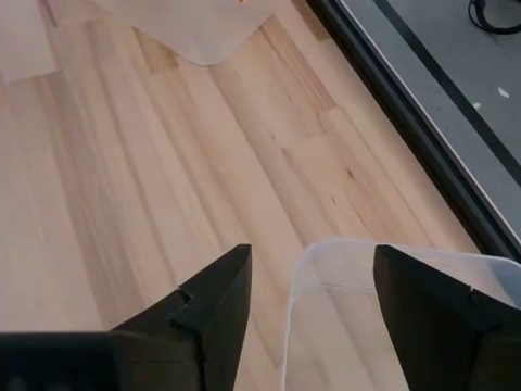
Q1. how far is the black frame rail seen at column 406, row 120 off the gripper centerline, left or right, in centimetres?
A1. right by 9.4

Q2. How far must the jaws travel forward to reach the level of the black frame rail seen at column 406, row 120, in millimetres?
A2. 214

